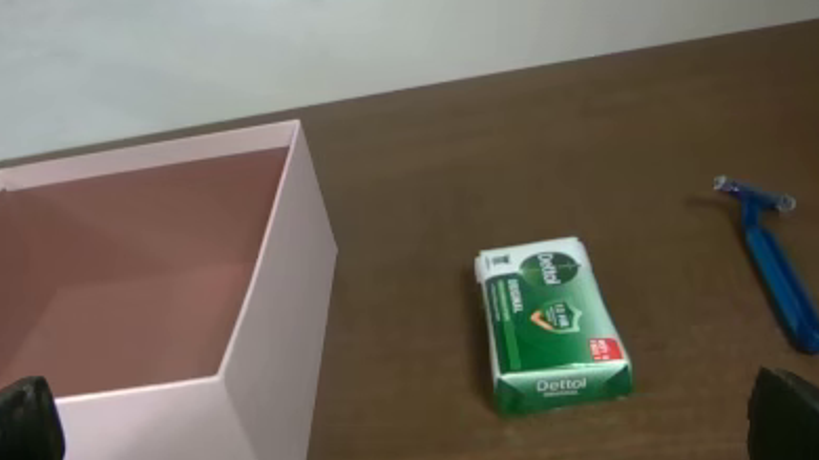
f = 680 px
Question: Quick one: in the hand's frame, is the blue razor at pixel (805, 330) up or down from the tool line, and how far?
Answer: down 11.7 cm

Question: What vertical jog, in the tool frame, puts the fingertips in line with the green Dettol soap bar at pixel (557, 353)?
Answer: down 12.1 cm

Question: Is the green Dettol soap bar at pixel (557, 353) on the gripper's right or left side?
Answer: right

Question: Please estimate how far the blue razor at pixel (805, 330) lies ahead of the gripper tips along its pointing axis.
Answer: 16.7 cm

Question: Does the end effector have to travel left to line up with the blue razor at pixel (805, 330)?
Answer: no

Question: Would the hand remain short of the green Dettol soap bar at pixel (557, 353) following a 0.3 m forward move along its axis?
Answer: no

